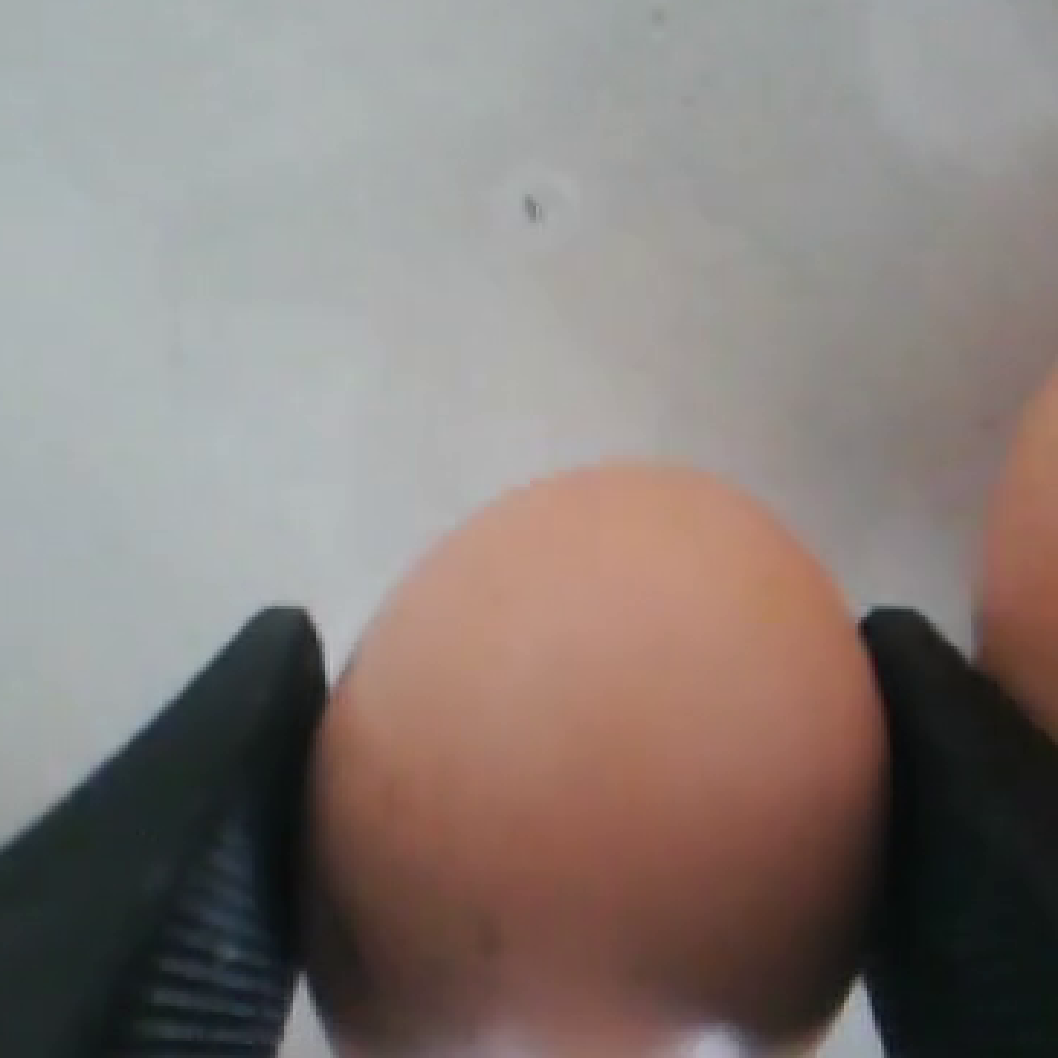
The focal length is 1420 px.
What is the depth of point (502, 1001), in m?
0.084
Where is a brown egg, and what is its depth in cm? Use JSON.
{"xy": [595, 781], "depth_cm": 8.5}
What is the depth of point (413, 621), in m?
0.096
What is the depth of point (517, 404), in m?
0.142
